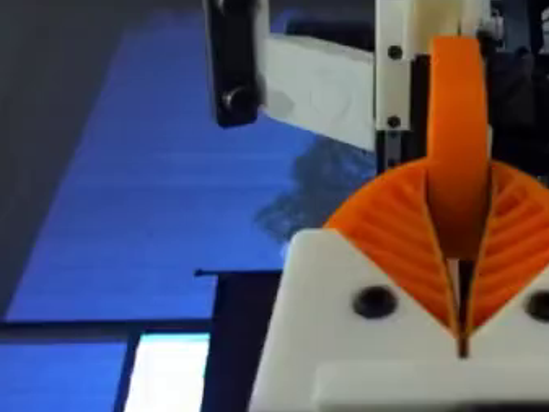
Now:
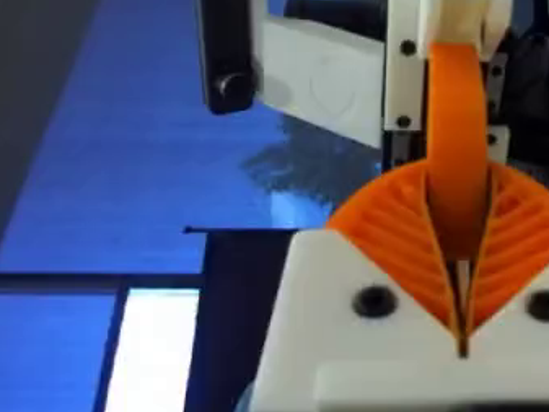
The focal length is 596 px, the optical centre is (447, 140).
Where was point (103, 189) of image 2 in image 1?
[116, 236]
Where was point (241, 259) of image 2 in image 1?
[251, 300]
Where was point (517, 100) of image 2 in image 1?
[501, 104]
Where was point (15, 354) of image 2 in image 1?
[26, 404]
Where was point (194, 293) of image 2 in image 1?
[205, 338]
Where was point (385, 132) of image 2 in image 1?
[377, 133]
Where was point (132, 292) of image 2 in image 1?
[144, 338]
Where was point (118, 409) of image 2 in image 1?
out of view
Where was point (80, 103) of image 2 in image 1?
[95, 151]
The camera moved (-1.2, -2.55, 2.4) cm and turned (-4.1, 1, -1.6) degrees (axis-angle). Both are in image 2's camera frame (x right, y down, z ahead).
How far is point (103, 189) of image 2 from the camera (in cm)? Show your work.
In image 1: (116, 236)
Lens distortion: small
Corrected for the turn = (116, 236) rotated by (4.1, -1, 1.6) degrees = (103, 184)
Shift in y = 184 − 189 = -5 px, too small to triangulate
Depth ≈ 278.1 cm
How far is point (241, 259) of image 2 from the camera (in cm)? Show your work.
In image 1: (251, 300)
Lens distortion: small
Corrected for the turn = (251, 300) rotated by (4.1, -1, 1.6) degrees = (239, 250)
Shift in y = 250 − 259 = -9 px, too small to triangulate
Depth ≈ 200.5 cm
